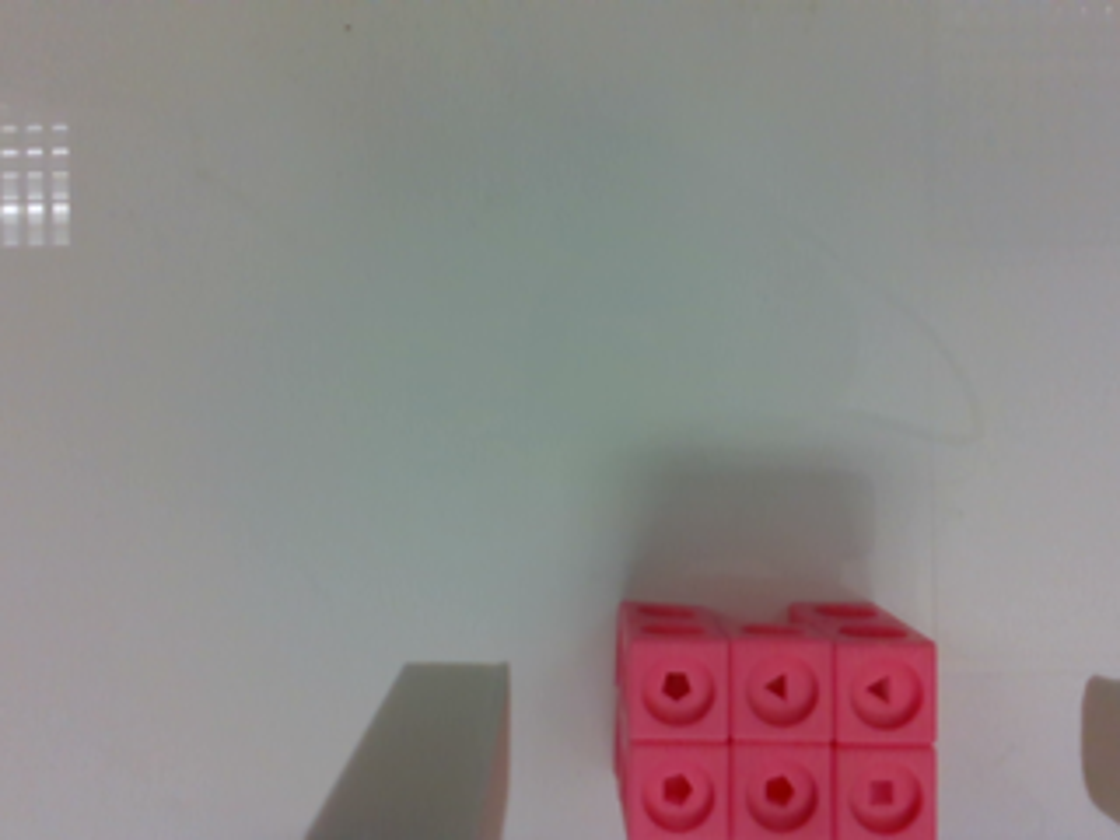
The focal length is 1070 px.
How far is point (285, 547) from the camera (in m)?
0.242
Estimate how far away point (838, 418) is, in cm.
24.2
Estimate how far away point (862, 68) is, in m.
0.242
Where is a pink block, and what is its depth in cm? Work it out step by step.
Pixel: (883, 782)
Edge pixels: (838, 792), (936, 792)
Size in the image = 936 − 838 = 98 px
Real size ≈ 1.8 cm
Depth = focal length × real size ÷ size in the image = 1070 × 1.8 ÷ 98 = 19.7 cm
